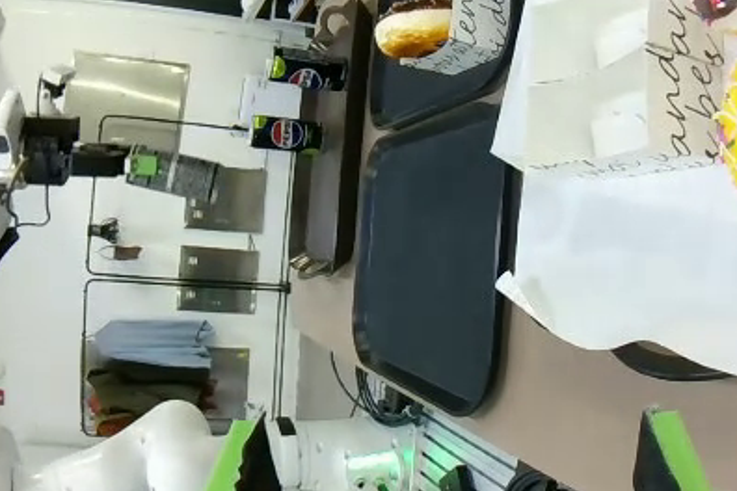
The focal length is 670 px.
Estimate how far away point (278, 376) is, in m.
4.04
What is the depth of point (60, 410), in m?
3.53
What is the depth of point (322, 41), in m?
1.08
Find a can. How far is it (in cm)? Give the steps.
Pixel: (291, 134)
Endpoints: (252, 131), (321, 137)
Span in the image = sqrt((321 - 252)^2 + (137 - 131)^2) = 69 px
True span: about 10.9 cm
Distance = focal length * true span / span in the image = 670 * 10.9 / 69 = 105.8 cm
